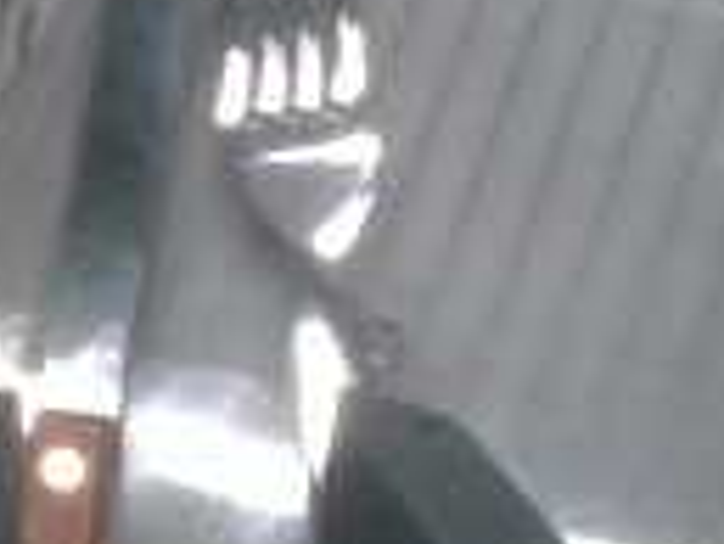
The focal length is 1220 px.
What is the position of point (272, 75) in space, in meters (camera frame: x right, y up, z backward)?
(-0.016, 0.034, -0.219)

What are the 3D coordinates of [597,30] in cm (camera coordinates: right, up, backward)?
(3.8, 4.0, -22.8)

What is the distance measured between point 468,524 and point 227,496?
0.111 metres

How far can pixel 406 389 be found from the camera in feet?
0.658

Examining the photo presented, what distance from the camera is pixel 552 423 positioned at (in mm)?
201

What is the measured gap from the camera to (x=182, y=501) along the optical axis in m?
0.189

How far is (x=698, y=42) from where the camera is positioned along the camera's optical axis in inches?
9.02

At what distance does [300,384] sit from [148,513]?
32 millimetres

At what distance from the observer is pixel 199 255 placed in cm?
20.5

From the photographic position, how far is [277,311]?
20.3 centimetres

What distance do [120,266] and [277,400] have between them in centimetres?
3.4

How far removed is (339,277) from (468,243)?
0.022 m

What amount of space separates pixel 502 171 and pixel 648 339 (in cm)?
3.6

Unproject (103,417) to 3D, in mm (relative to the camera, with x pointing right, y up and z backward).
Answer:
(-40, -23, -189)

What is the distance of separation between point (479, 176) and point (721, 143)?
0.039m

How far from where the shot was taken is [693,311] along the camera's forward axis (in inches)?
8.29

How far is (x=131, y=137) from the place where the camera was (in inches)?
8.25

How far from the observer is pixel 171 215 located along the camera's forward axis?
0.679 ft
